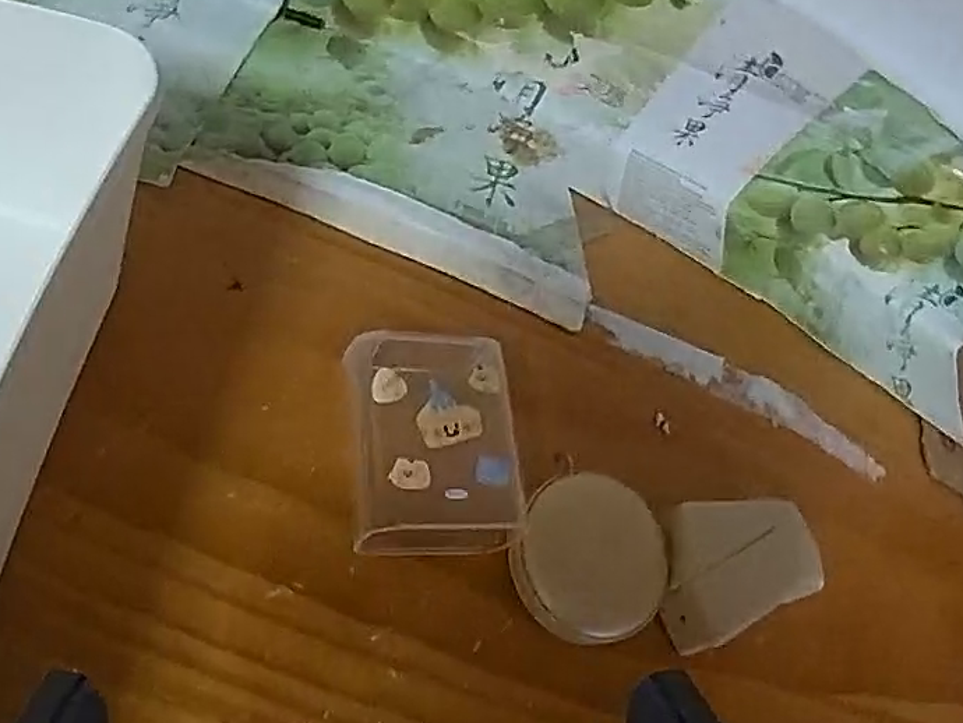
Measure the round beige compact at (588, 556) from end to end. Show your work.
Actual span ≈ 5.3 cm
Endpoints: (588, 473), (588, 644)
Span in pixels = 644 - 473 = 171 px
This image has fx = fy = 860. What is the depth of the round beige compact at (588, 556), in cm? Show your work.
Depth = focal length · actual span / span in pixels = 860 · 5.3 / 171 = 26.7 cm
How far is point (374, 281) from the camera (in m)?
0.285
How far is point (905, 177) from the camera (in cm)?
29.1
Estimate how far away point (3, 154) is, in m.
0.232
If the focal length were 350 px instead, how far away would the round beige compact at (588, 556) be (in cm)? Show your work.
Depth = focal length · actual span / span in pixels = 350 · 5.3 / 171 = 10.8 cm
